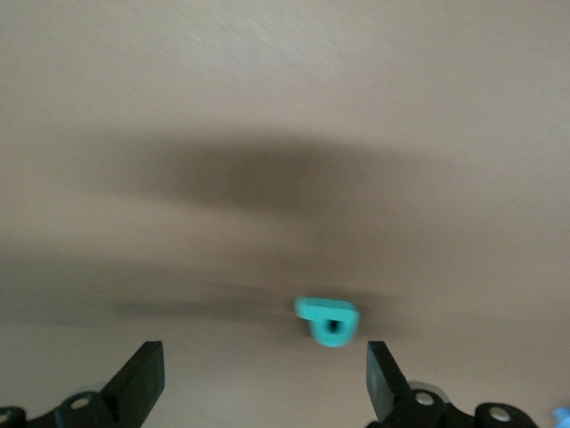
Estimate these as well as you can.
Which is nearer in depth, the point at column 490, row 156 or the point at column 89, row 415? the point at column 89, row 415
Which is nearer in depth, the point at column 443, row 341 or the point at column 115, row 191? the point at column 115, row 191
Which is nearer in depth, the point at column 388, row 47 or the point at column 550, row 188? the point at column 388, row 47
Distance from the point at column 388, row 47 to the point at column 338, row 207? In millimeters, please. 75 mm
